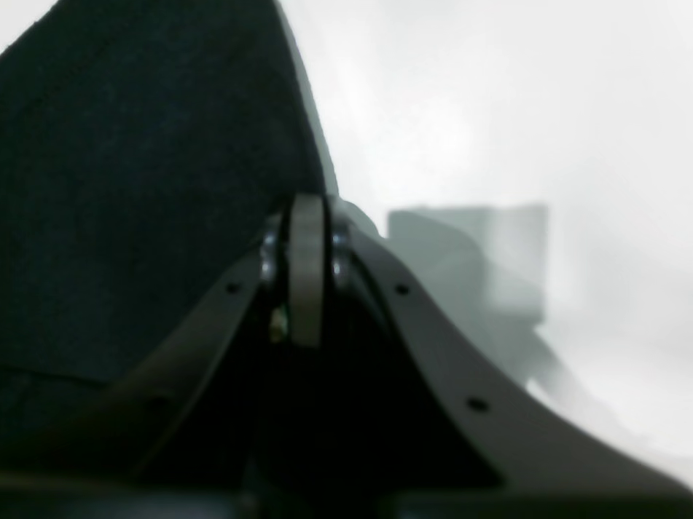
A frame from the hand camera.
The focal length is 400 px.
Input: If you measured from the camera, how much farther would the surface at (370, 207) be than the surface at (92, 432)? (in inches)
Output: approx. 3.0in
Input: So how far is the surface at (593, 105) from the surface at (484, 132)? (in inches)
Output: approx. 1.0in
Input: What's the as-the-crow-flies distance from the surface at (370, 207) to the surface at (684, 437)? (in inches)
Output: approx. 4.3in
